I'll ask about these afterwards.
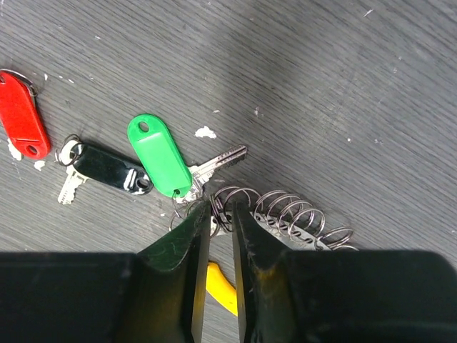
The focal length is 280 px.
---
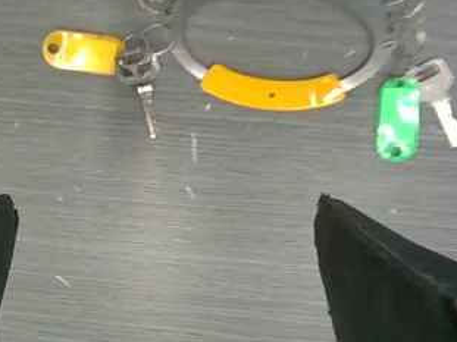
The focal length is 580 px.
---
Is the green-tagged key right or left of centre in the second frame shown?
right
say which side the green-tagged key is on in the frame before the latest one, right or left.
left
